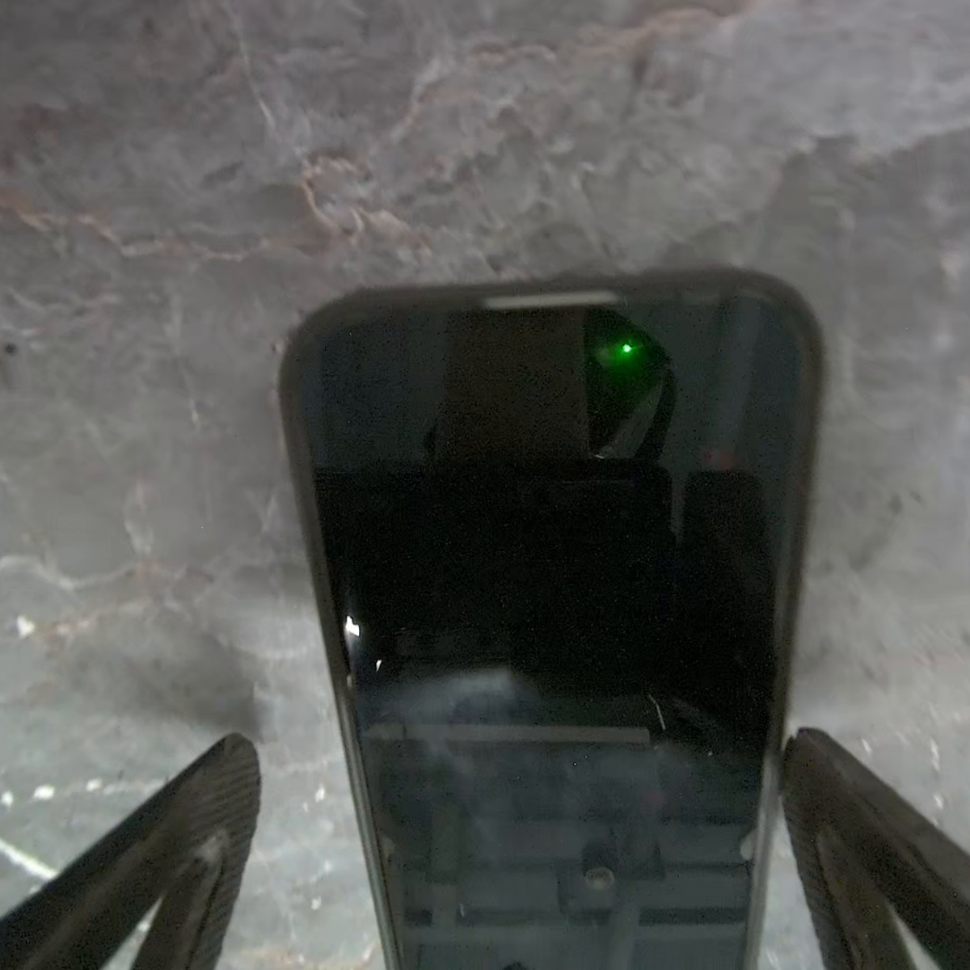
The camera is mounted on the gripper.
how far forward must the claw go to be level with the phone at [549, 446]
In centimeters, please.
~1.6 cm.
Alignment to the phone at [549, 446], two components please: lateral and vertical. In centimeters, please.
Right: 0.4 cm, then up: 5.1 cm.
